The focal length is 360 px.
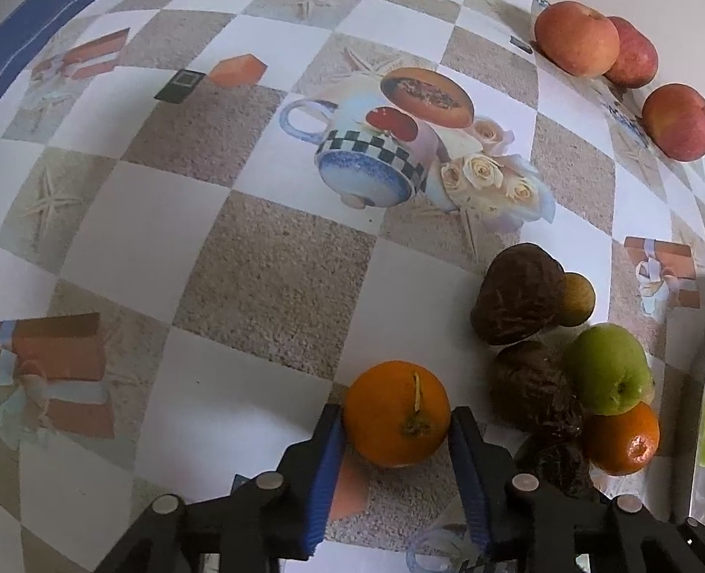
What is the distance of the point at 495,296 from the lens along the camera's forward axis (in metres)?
0.13

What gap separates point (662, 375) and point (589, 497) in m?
0.11

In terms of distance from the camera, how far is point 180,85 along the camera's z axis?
153mm

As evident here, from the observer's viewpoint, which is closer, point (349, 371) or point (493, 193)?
point (349, 371)

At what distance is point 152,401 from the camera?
0.12 m

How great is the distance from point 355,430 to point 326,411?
0.49 inches

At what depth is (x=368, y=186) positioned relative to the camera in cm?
15.3

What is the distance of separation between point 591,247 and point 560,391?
100mm

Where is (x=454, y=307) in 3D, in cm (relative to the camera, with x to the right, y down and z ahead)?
(4.2, 0.8, 14.4)

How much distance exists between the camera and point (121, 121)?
0.14m

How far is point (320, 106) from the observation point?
16.0 cm

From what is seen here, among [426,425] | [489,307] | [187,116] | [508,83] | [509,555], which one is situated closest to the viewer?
[509,555]

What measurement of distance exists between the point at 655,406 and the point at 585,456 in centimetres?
7.6

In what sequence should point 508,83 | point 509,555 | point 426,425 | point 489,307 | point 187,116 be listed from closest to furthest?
point 509,555 < point 426,425 < point 489,307 < point 187,116 < point 508,83

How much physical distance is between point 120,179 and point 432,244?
0.488 ft

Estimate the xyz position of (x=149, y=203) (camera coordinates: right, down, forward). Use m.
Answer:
(-0.090, -0.038, 0.135)

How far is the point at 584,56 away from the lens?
0.612 feet

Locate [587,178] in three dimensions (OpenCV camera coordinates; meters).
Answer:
(0.142, -0.071, 0.177)

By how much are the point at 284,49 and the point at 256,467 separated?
20.7 centimetres

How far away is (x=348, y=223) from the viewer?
0.481ft

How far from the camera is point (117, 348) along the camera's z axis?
0.12 meters

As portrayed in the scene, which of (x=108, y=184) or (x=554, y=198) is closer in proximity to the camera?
(x=108, y=184)

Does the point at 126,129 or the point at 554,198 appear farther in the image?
the point at 554,198
